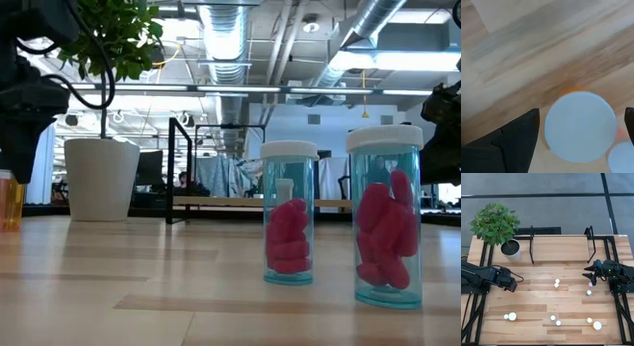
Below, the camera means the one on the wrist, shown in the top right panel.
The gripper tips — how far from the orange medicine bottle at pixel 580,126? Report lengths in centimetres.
1.7

